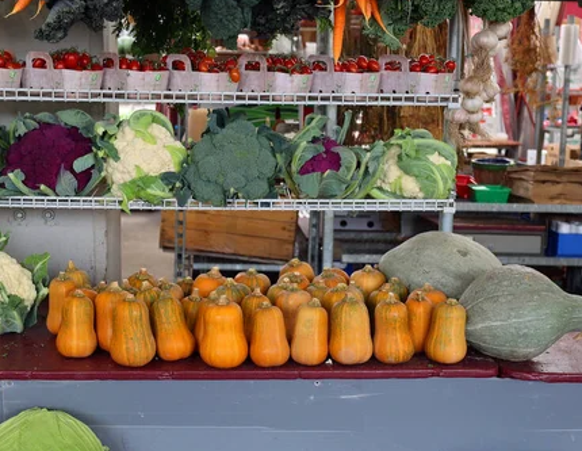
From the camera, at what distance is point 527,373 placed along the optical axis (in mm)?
2662

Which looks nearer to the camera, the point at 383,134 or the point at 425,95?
the point at 425,95

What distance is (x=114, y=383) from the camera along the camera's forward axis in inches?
103

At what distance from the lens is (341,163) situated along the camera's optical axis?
10.5ft

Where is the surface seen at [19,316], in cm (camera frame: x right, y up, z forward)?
(-91, -30, 288)

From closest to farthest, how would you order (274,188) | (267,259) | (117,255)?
(274,188), (117,255), (267,259)

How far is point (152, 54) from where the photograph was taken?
4016mm

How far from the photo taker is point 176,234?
5964 mm

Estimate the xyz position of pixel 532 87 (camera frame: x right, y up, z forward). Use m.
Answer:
(2.18, 1.25, 8.03)

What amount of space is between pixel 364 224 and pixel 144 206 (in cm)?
321

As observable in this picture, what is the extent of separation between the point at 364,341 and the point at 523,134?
9.28m

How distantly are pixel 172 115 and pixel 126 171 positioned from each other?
23.7 feet

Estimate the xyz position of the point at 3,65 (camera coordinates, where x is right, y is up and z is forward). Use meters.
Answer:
(-0.99, 0.55, 2.99)

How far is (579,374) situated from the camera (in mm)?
2673

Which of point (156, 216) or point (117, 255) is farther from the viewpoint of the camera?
point (156, 216)

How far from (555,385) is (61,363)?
152 cm

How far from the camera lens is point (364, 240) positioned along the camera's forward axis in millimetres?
6070

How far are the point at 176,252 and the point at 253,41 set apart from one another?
4100mm

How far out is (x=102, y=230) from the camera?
355 cm

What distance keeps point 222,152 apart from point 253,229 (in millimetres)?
3034

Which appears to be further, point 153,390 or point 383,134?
point 383,134

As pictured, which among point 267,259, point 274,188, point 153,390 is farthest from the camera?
point 267,259

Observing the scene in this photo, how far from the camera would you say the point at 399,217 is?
6.14 metres
